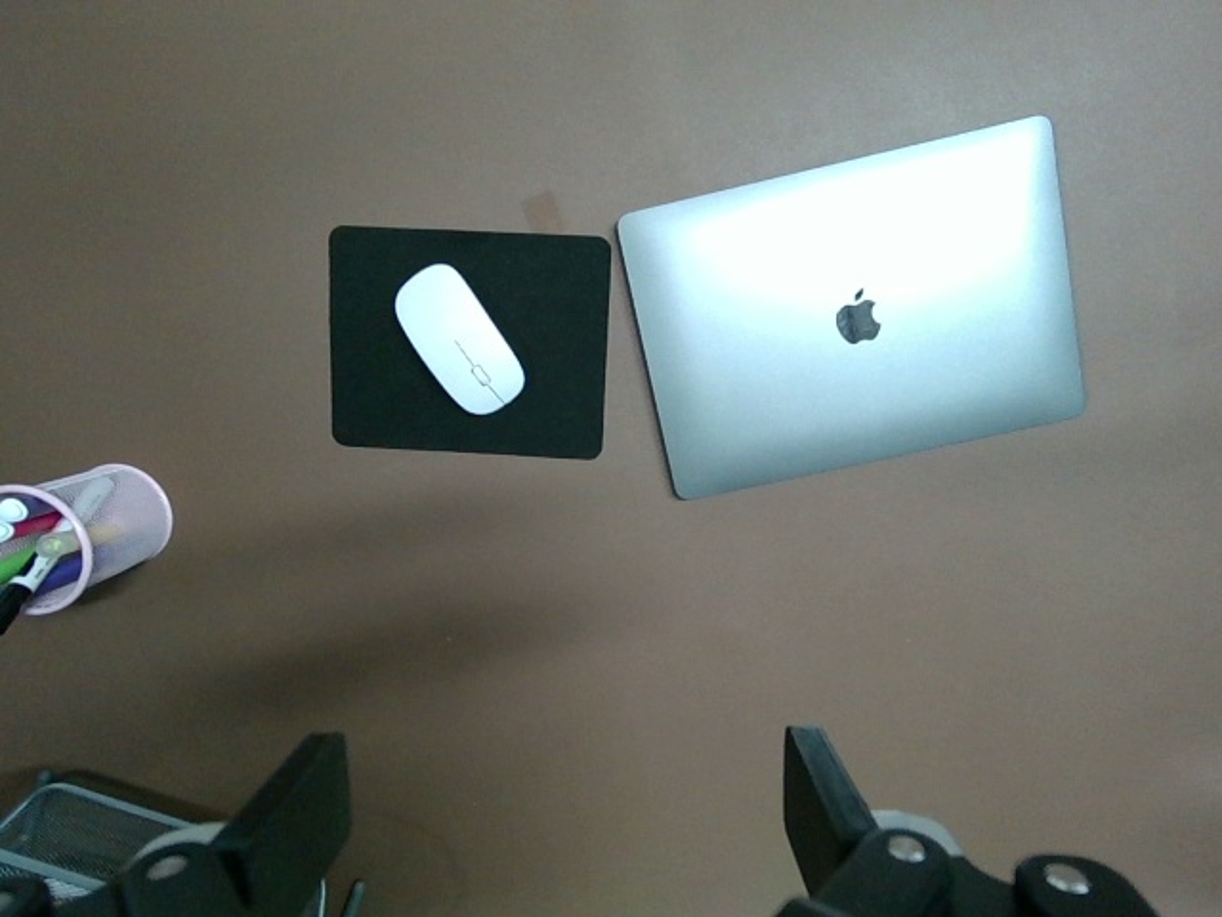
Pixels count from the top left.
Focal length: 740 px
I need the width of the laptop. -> The laptop: about 20.9 cm.
